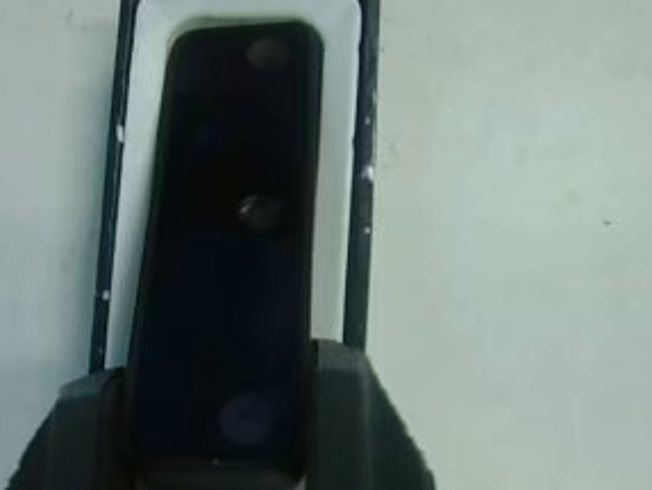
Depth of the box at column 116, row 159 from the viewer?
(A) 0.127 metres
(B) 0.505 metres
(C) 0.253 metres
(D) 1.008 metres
(A)

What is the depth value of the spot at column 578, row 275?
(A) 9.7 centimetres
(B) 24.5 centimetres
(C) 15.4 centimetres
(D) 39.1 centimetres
(C)

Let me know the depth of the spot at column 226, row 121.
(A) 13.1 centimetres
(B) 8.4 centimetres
(A)

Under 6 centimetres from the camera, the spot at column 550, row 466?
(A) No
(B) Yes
(A)

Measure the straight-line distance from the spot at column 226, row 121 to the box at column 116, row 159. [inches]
0.8 inches

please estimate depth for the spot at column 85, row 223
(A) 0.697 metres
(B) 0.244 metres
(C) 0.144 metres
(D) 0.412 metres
(C)

